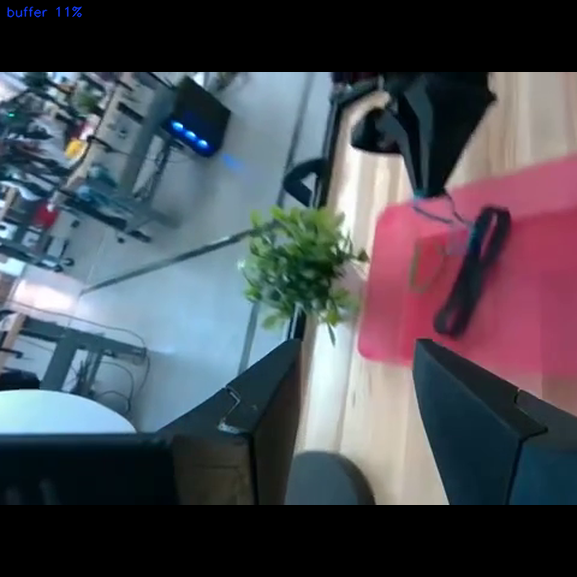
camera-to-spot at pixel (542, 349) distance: 33cm.
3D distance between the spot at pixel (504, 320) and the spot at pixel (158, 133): 379cm.
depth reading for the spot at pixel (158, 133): 361cm.
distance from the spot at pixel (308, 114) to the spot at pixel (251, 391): 294cm.
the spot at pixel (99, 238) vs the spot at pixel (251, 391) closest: The spot at pixel (251, 391).
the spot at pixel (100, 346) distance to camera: 306cm.
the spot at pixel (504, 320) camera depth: 37cm.
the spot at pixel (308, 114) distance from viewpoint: 274cm.
